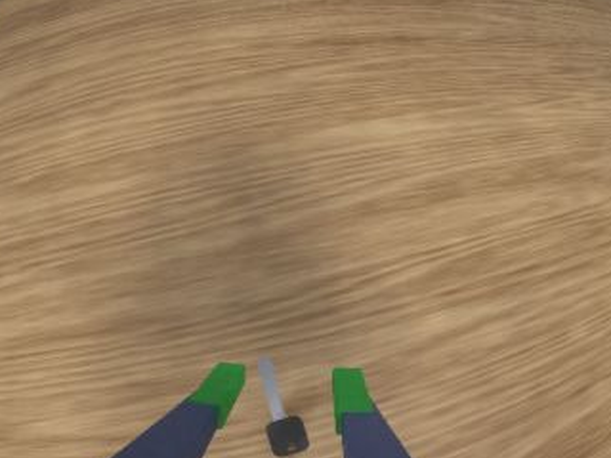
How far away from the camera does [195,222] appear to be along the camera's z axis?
25.3cm

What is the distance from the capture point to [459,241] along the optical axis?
25.5 centimetres

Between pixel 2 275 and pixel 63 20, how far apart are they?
0.287m

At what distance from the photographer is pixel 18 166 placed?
10.58 inches

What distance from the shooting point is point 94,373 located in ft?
0.671

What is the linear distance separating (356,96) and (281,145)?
7.5 centimetres

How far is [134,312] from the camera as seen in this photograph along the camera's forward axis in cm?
22.3

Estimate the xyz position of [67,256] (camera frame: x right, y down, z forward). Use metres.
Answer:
(-0.146, 0.017, 0.237)

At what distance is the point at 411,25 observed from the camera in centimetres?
36.8

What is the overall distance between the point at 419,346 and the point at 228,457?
4.55 inches

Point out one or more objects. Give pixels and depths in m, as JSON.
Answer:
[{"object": "key", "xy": [281, 422], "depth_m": 0.196}]

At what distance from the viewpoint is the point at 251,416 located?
0.200 m

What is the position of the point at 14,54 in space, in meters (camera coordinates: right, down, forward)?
(-0.291, -0.174, 0.337)

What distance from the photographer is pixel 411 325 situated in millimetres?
227

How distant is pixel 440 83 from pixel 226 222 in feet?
0.684
